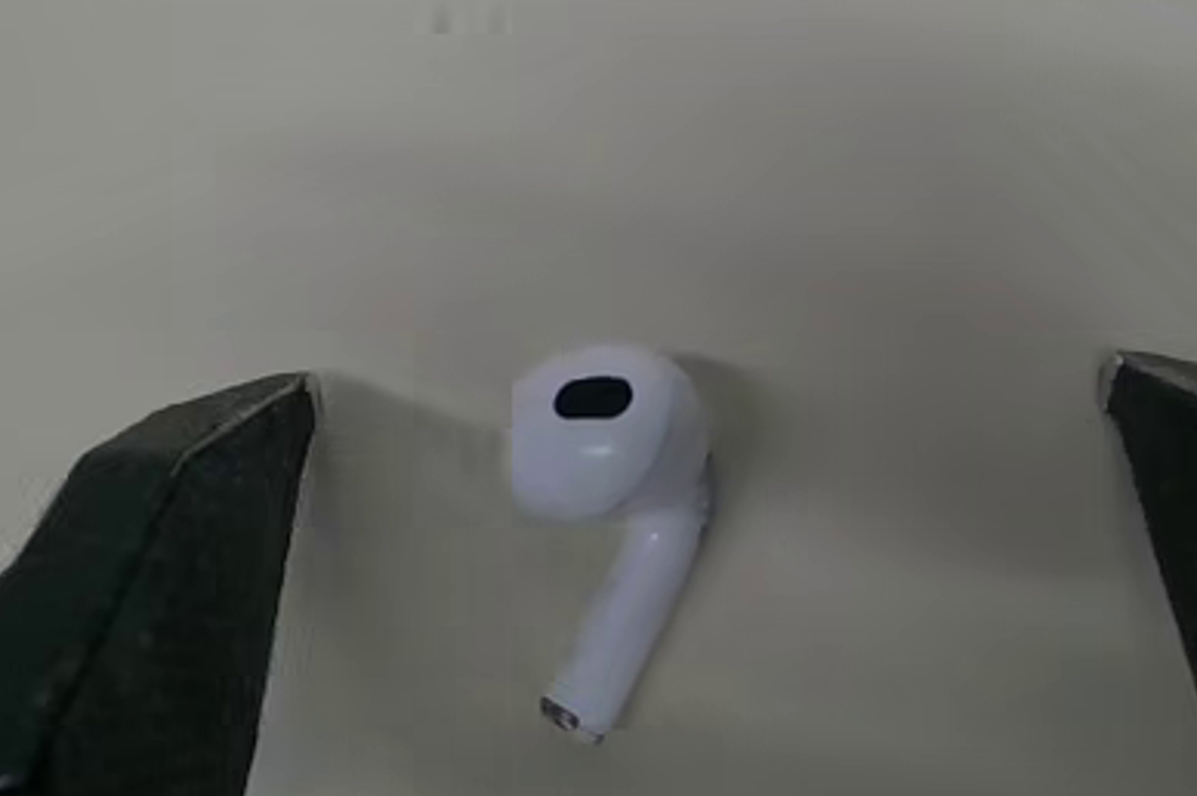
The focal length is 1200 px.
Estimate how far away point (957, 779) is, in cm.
9.9
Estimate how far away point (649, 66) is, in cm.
11.4
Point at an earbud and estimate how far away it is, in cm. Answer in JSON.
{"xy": [606, 436], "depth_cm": 9.5}
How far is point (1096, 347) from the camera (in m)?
0.11
